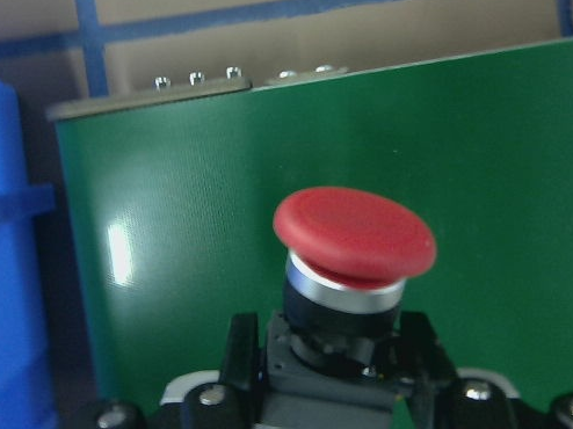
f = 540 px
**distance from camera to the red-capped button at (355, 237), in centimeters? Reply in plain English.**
In this image, the depth of the red-capped button at (355, 237) is roughly 13.2 centimeters.

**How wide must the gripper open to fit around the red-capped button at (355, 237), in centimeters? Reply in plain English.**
Measured across, the red-capped button at (355, 237) comes to 4.2 centimeters.

